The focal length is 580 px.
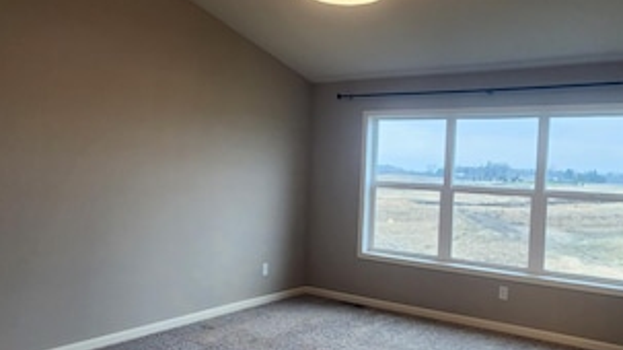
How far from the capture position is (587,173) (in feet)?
14.8

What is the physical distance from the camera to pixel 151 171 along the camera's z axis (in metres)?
4.56

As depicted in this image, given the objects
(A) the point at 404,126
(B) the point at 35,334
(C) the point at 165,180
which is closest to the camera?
(B) the point at 35,334

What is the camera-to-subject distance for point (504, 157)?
4.96m

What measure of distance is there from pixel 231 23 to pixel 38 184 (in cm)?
208

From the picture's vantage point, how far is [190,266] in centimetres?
490

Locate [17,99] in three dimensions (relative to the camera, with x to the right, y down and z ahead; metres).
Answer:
(-1.82, -0.46, 3.78)

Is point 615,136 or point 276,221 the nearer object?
point 615,136

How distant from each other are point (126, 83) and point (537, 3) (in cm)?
292

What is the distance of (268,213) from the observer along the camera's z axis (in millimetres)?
5639

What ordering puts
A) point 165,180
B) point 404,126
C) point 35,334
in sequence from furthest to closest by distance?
1. point 404,126
2. point 165,180
3. point 35,334

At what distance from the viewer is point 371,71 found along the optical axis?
5.48 m

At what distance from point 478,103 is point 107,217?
3.15 metres

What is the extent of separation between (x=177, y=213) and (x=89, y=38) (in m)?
1.47

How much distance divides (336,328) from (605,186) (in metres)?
2.46

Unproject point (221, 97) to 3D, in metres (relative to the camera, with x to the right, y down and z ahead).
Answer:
(-0.76, -0.66, 5.08)

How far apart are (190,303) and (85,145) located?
159 cm

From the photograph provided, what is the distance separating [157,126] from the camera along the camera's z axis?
4.57 meters

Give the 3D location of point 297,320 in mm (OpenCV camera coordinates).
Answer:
(-110, 1267, 5039)

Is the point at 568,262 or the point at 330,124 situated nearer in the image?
the point at 568,262

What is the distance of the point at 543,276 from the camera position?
4647mm

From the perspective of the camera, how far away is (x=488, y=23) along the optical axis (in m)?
4.14
